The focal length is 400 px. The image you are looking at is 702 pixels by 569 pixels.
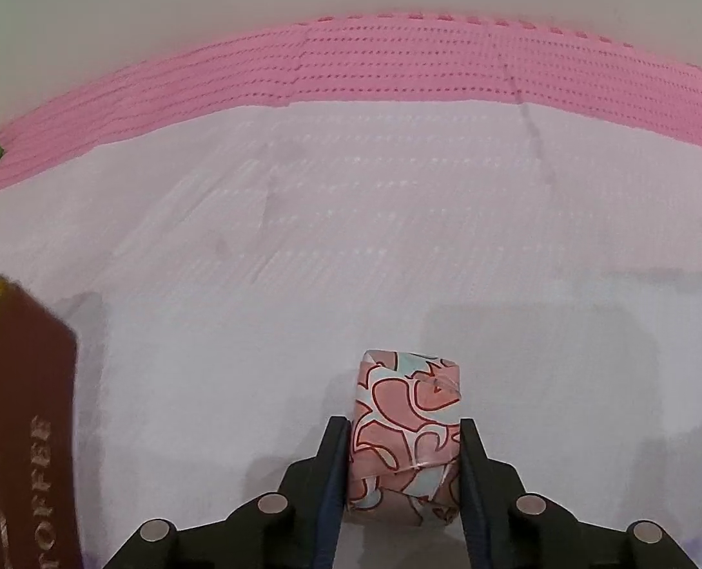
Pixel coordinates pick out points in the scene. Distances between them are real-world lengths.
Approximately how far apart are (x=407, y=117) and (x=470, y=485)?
186 millimetres

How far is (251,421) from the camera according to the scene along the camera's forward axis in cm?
12.6

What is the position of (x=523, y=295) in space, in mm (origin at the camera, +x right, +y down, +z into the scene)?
(64, 3, 139)

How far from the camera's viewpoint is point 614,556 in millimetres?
51

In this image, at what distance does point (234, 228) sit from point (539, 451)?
0.151 meters

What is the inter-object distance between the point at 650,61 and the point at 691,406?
321 millimetres

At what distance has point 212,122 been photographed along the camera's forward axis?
22.1 centimetres

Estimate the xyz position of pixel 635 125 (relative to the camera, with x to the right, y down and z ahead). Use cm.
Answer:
(18.2, -11.3, 19.8)

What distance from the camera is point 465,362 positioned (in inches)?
5.06

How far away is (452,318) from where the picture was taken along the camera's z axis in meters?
0.138

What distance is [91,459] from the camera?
4.80 inches

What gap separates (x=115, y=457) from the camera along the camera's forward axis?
0.399 feet

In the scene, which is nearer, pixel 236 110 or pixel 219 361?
pixel 219 361

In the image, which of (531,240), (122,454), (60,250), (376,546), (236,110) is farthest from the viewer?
(236,110)

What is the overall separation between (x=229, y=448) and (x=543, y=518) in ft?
0.327

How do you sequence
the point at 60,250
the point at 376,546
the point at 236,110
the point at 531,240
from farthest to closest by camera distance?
the point at 236,110 > the point at 60,250 > the point at 531,240 > the point at 376,546

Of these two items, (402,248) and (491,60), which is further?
(491,60)

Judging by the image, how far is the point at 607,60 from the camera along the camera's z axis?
241 millimetres

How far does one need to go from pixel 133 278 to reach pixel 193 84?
0.174m

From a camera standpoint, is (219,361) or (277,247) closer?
(219,361)

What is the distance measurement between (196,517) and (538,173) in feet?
0.674

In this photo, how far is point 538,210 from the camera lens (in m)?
0.161

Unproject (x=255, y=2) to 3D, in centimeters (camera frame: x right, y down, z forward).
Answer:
(-9.0, -24.8, 27.6)
